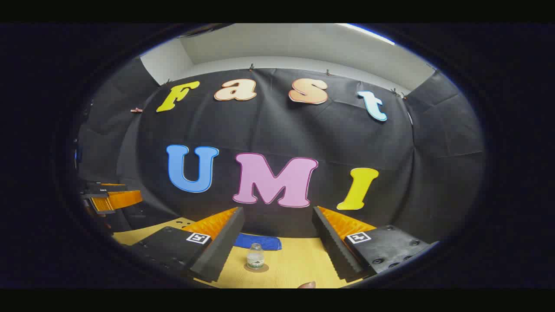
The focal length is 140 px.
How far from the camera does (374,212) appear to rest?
0.690 metres

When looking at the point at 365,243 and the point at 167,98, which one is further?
the point at 167,98

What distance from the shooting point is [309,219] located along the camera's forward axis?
703 millimetres

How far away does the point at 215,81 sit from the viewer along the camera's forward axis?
0.744 meters

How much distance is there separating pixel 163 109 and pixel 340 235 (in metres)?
1.073

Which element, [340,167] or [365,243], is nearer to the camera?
[365,243]

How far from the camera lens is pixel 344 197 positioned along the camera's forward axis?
685mm

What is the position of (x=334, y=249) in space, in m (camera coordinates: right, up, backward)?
(0.042, -0.063, -0.077)

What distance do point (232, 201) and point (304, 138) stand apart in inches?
20.50

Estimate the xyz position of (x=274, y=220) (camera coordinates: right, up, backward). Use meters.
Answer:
(0.002, -0.303, -0.702)

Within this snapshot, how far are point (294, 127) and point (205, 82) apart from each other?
730 millimetres

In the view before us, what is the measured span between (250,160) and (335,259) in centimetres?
62.8

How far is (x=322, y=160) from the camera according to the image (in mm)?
679

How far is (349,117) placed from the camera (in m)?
0.678

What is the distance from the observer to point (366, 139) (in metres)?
0.677

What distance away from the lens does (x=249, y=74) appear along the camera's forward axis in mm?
726

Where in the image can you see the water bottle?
(255, 256)
